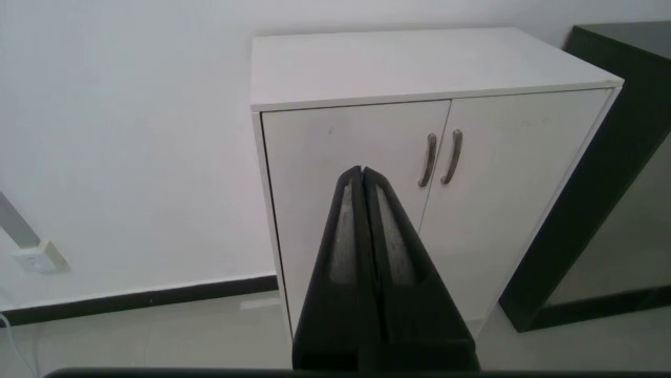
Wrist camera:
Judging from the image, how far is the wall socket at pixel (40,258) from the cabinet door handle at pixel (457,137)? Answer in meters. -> Around 1.061 m.
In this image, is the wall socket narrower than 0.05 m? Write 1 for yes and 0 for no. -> 0
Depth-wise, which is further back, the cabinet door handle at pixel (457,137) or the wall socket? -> The wall socket.
